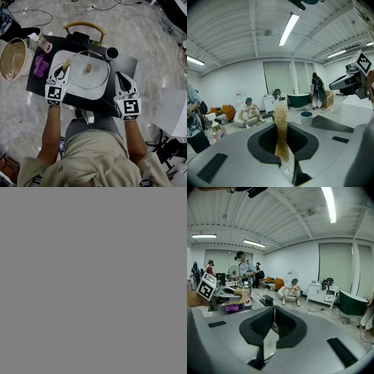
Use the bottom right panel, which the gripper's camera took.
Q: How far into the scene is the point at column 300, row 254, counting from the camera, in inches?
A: 104.0 in
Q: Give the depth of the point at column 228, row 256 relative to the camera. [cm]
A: 275.9 cm
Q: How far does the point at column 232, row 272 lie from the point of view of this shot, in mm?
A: 2561 mm
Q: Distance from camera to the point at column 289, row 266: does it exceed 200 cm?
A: yep
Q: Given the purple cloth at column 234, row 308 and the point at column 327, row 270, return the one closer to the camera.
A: the purple cloth at column 234, row 308
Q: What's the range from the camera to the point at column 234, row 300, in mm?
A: 188 mm
